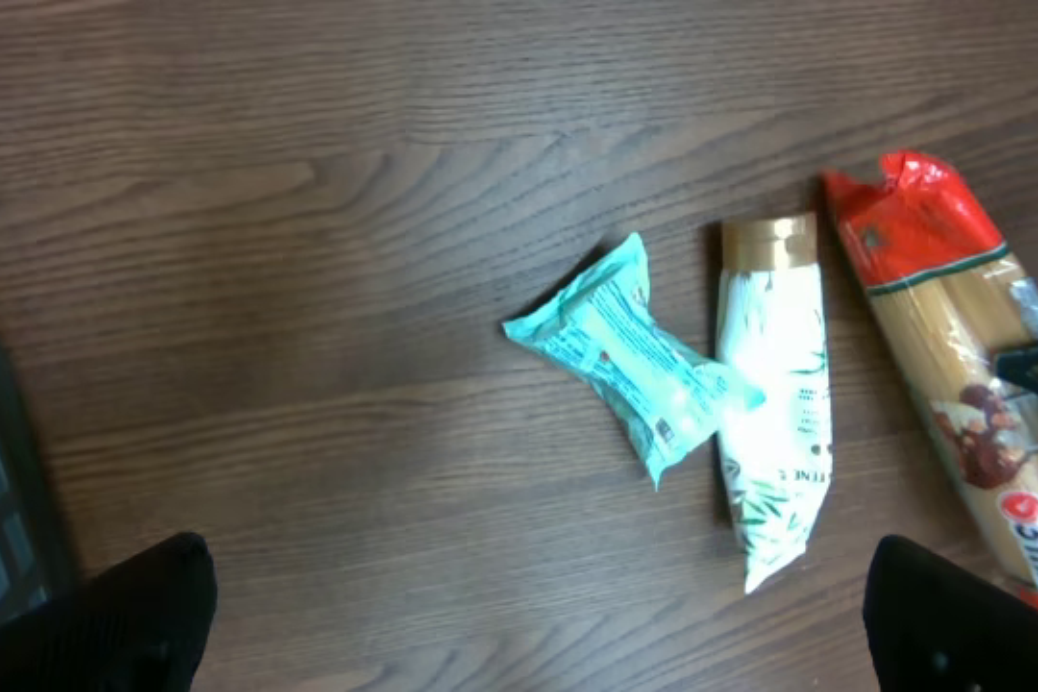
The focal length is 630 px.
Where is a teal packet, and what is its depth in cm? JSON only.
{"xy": [667, 391], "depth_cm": 32.9}
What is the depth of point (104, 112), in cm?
30.2
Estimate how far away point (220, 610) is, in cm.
34.8
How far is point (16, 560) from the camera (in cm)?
26.9
